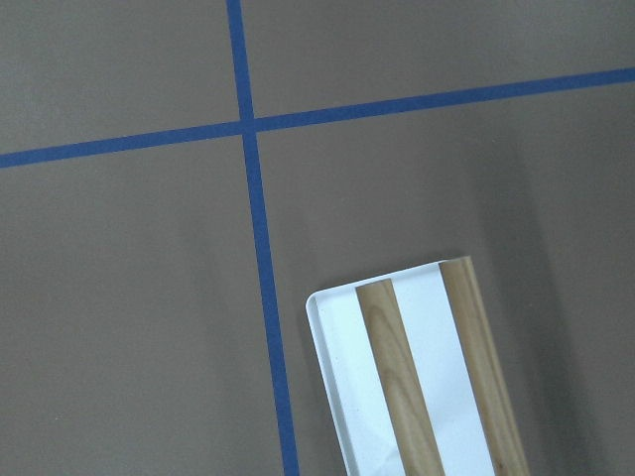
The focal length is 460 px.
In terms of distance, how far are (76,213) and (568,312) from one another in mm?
338

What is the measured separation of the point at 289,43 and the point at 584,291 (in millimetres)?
262

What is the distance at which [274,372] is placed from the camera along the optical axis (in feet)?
1.002

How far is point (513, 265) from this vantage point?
12.08 inches

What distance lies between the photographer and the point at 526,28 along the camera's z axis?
32.1 centimetres

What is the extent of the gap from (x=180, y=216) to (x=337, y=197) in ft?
0.357

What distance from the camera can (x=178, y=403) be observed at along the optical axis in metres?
0.306

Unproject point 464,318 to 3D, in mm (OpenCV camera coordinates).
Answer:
(66, 35, 207)

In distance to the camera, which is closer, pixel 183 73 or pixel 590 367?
pixel 590 367

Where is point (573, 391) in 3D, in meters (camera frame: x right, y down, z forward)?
(0.166, 0.098, 0.298)

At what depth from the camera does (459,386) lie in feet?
0.980

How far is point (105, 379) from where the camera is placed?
0.309 meters

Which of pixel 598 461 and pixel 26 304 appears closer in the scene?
pixel 598 461

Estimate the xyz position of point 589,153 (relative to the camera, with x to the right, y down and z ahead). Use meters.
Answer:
(0.184, -0.059, 0.312)

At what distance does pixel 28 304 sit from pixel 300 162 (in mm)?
210

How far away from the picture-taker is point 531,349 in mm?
301

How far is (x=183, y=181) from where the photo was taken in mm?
319

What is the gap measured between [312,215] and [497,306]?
137 mm

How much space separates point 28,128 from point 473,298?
31.9 centimetres

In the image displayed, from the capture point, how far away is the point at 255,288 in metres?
0.311
